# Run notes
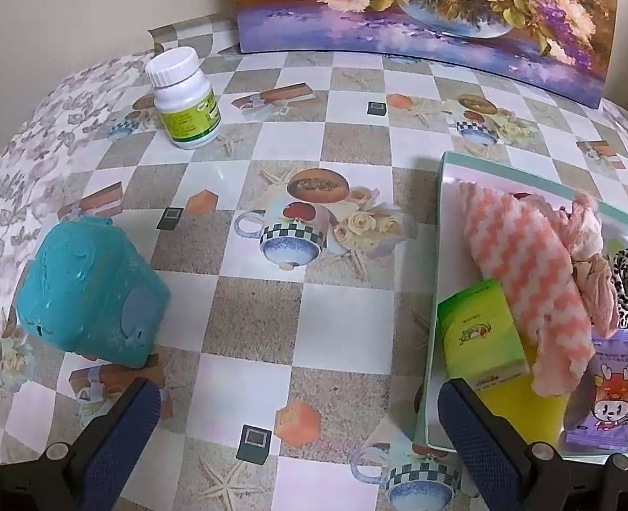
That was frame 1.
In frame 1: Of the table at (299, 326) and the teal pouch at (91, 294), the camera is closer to the teal pouch.
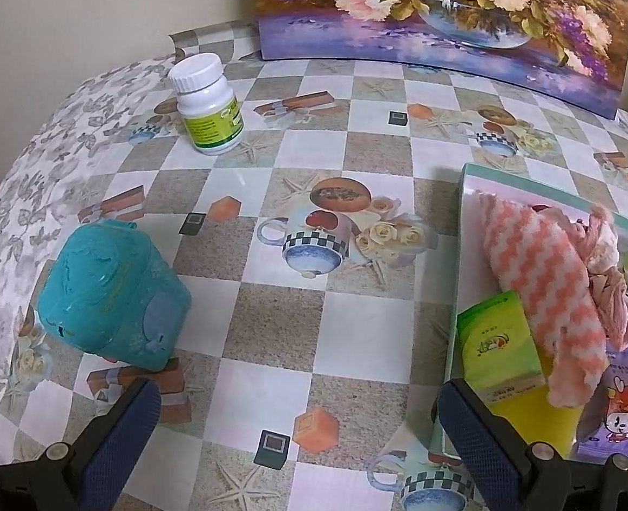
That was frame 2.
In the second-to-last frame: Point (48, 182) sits 32.9 cm from the camera.
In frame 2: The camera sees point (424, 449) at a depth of 17.8 cm.
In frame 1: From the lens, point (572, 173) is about 28.9 cm away.
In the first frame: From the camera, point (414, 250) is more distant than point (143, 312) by 5.1 cm.
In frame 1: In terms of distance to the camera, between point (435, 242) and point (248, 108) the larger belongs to point (248, 108).
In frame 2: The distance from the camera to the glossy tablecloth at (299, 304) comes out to 23.8 cm.
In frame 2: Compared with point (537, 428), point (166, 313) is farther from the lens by 6.0 cm.
